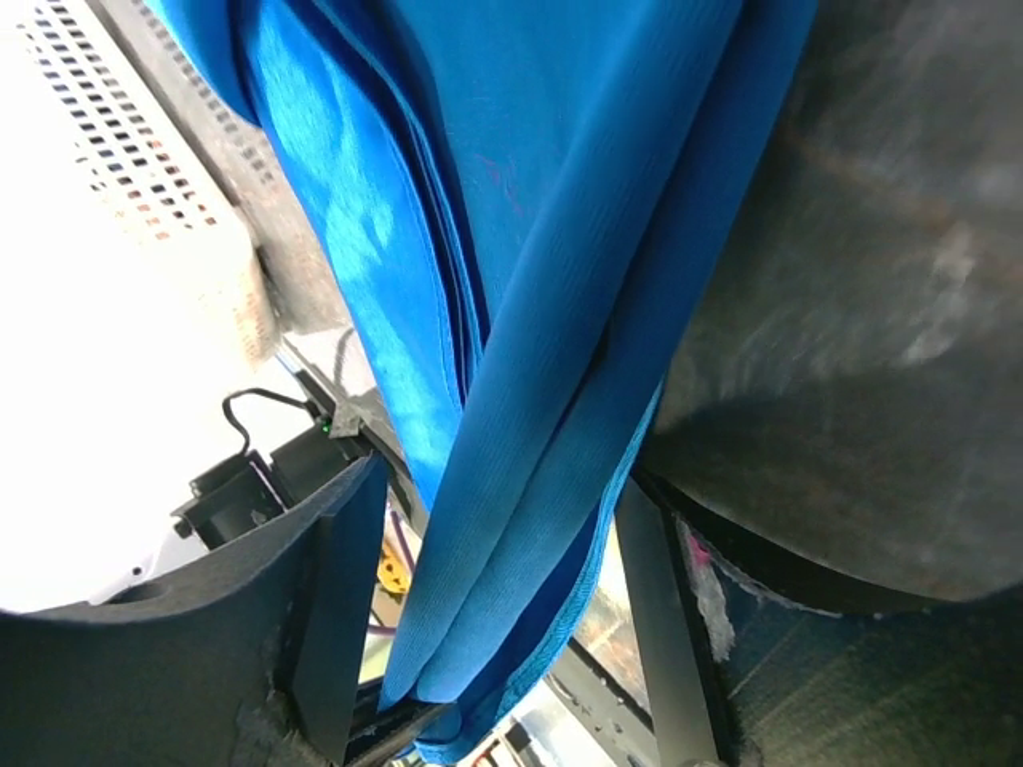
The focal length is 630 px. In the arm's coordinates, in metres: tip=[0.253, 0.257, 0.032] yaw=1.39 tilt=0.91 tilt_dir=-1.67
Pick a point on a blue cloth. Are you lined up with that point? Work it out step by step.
Blue cloth: at (520, 174)
Going straight down, the gripper lands at: (572, 421)
Error right in the image ≈ -0.019 m
Error up in the image ≈ 0.062 m
Image right, in the arm's axes = (cos(yaw), sin(yaw)) = (cos(1.39), sin(1.39)) = (0.180, 0.984)
Image up, in the arm's axes = (-sin(yaw), cos(yaw)) = (-0.984, 0.180)
Move = error right × image right + error up × image up = -0.019 × (0.180, 0.984) + 0.062 × (-0.984, 0.180) = (-0.064, -0.008) m
New position = tip + move = (0.253, 0.257) + (-0.064, -0.008) = (0.189, 0.249) m
Distance to move = √((-0.064)² + (-0.008)²) = 0.064 m
Lined up (within 0.02 m)? 0.064 ≥ 0.02, so no
